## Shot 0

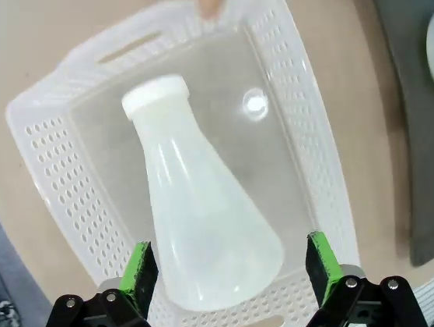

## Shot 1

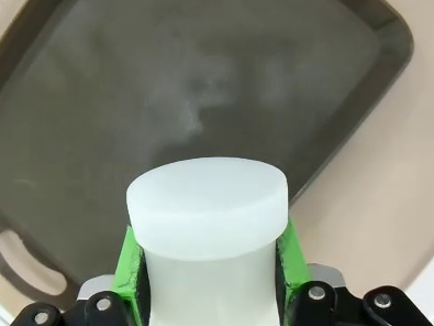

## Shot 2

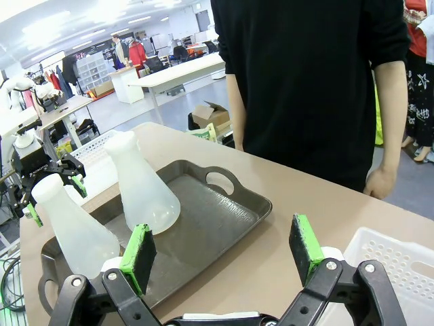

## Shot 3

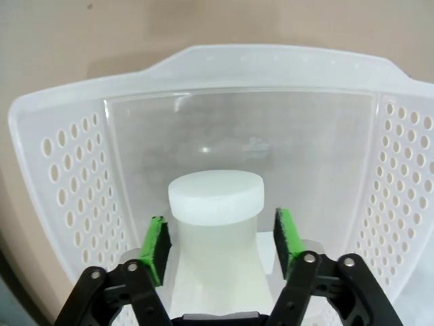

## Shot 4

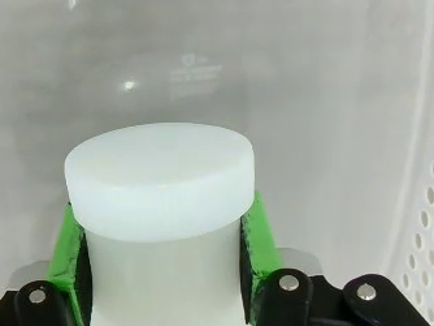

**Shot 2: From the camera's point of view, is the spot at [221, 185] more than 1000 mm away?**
nope

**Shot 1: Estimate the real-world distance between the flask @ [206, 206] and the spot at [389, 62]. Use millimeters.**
I'd say 253 mm.

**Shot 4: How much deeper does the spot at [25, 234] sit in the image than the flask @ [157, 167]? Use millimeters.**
The spot at [25, 234] sits 44 mm further back.

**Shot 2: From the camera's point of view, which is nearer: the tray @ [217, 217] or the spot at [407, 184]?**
That would be the tray @ [217, 217].

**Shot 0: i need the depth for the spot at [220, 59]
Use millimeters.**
Estimated at 235 mm.

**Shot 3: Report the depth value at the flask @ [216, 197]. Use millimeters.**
Estimated at 117 mm.

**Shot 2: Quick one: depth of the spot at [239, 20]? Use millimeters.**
The spot at [239, 20] sits about 425 mm away.

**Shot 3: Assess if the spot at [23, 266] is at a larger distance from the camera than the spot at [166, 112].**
yep

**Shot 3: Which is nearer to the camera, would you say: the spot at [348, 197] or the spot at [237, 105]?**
The nearer one is the spot at [237, 105].

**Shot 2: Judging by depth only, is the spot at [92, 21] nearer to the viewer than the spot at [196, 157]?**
nope

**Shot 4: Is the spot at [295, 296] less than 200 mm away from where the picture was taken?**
yep

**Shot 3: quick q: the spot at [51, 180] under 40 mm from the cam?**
nope

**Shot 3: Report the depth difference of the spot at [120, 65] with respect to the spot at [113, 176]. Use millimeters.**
Depth difference is -25 mm.

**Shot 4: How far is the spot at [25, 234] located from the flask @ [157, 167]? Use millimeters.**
Around 77 mm, point to point.

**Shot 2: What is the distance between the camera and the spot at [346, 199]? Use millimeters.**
Close to 377 mm.

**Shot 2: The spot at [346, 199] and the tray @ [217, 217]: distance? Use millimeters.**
I'd say 223 mm.

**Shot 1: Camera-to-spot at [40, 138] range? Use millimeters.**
Depth: 343 mm.

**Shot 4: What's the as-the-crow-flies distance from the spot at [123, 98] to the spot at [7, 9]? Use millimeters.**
It's about 48 mm.

